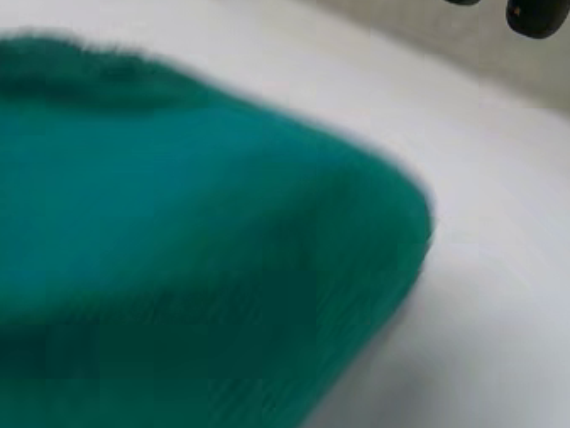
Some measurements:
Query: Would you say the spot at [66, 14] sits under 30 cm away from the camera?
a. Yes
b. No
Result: b.
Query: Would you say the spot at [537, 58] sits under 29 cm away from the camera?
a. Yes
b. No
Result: b.
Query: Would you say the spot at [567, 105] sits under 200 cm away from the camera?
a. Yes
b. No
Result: a.
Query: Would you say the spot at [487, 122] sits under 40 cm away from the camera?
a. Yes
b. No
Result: b.
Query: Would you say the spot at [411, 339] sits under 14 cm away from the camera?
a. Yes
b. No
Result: b.
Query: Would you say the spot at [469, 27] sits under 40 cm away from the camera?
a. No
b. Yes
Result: a.
